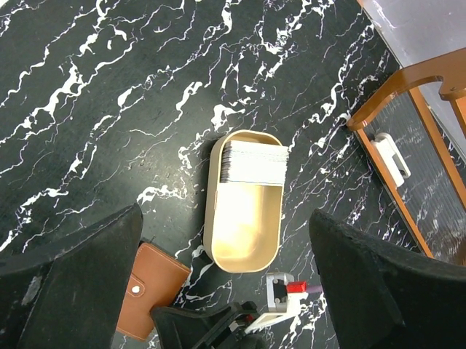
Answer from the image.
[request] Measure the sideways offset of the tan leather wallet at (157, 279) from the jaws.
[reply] 8.8 centimetres to the left
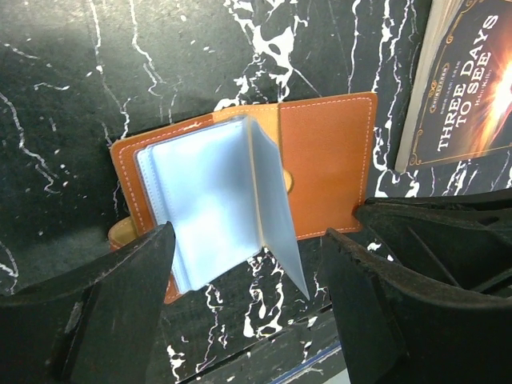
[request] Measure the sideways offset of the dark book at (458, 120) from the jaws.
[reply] 19.2 centimetres to the right
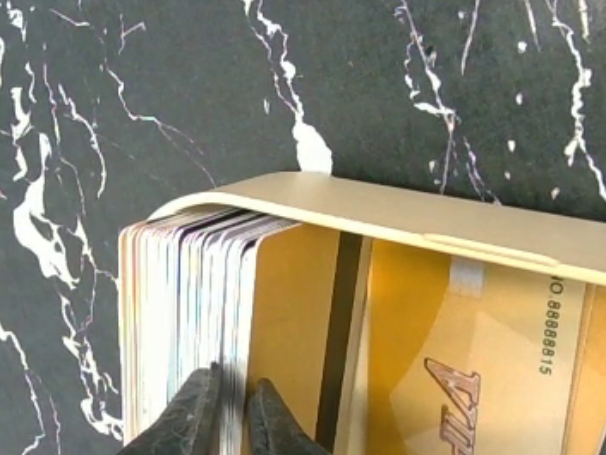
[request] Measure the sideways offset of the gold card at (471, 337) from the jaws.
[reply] 5.7 centimetres to the right
